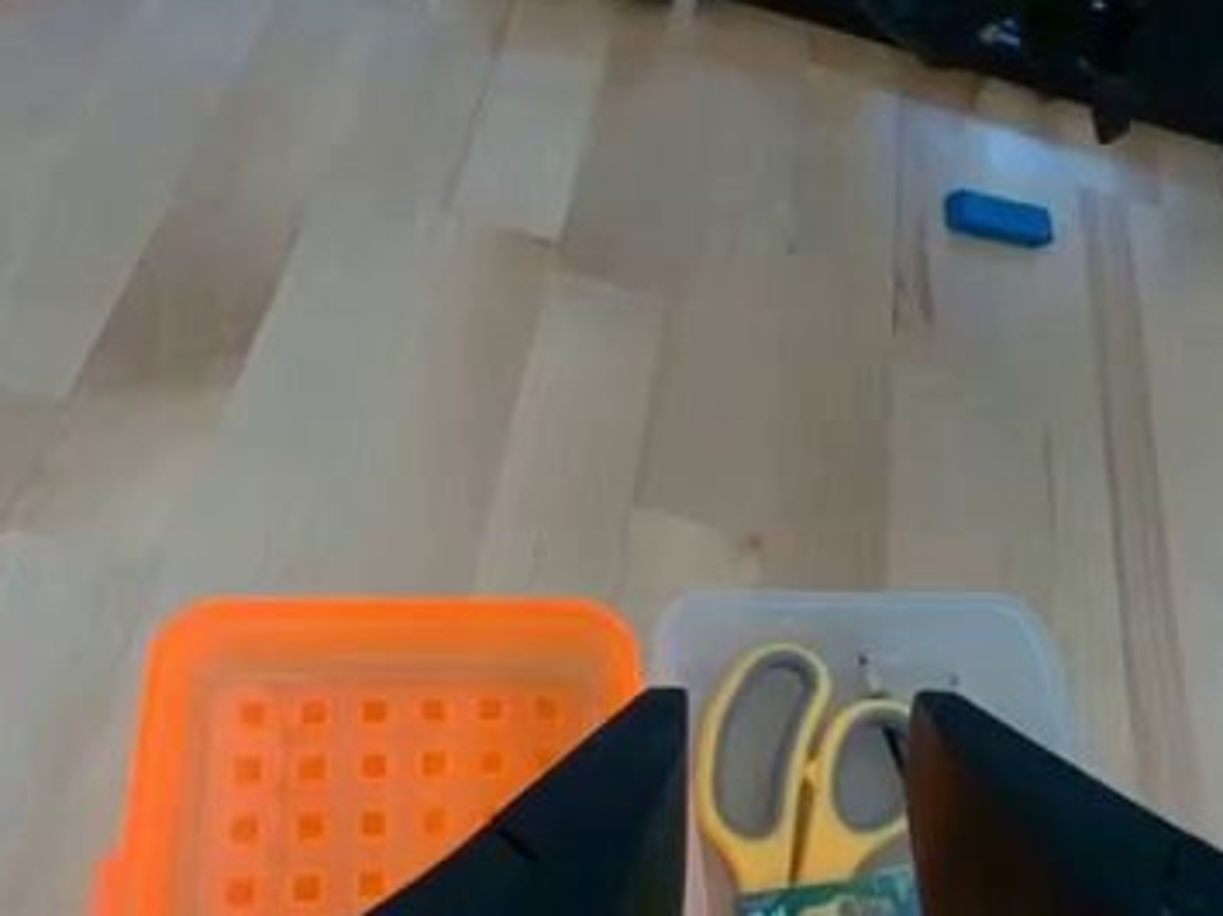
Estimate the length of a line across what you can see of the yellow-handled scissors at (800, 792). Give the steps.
Physical size ≈ 7.6 cm
Endpoints: (798, 881), (805, 647)
Size in the image = √((805 − 798)² + (881 − 647)²) = 234 px
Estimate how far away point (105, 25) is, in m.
0.442
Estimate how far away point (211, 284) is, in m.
0.395
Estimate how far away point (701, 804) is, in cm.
33.3
